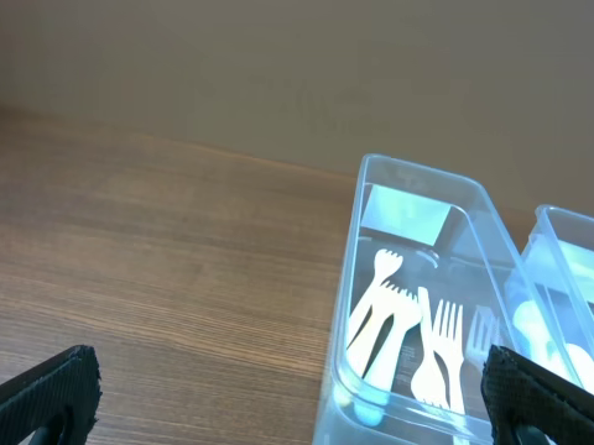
closer to viewer pixel (319, 139) vs pixel (76, 261) = Pixel (76, 261)
closer to viewer pixel (90, 273) vs pixel (225, 90) = Pixel (90, 273)
closer to viewer pixel (81, 219) vs pixel (1, 335) = Pixel (1, 335)
